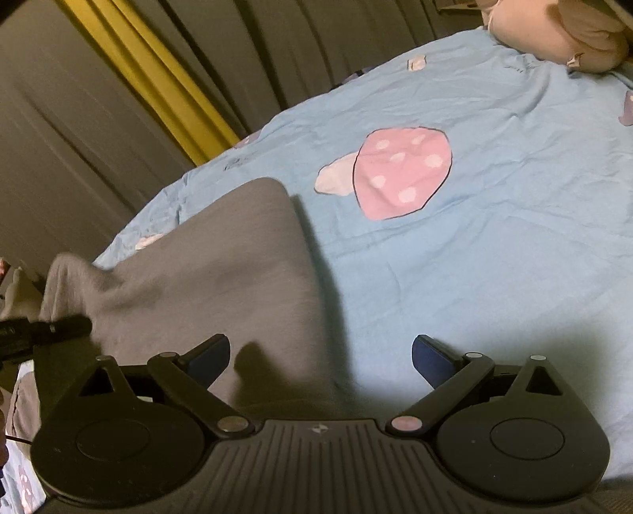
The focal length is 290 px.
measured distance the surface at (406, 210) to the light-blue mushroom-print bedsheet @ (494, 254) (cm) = 8
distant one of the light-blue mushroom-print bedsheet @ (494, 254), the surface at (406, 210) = surface at (406, 210)
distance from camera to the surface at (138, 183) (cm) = 110
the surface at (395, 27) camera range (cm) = 88
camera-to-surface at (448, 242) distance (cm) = 19
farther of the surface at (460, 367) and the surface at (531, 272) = surface at (531, 272)
